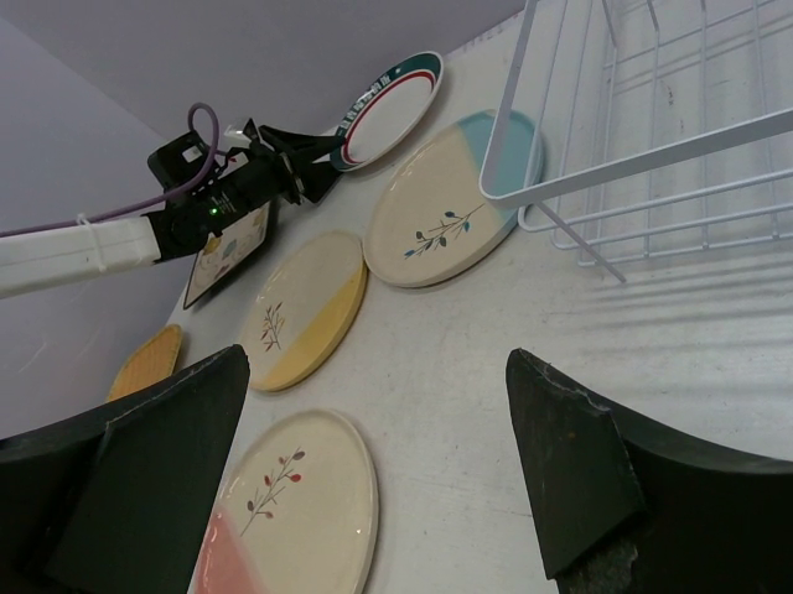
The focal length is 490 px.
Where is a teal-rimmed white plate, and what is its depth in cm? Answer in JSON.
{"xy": [387, 111], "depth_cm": 67.7}
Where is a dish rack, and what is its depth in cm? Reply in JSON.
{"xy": [659, 104], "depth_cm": 36.7}
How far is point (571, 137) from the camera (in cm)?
41.4
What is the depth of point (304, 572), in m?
0.358
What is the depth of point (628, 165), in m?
0.206
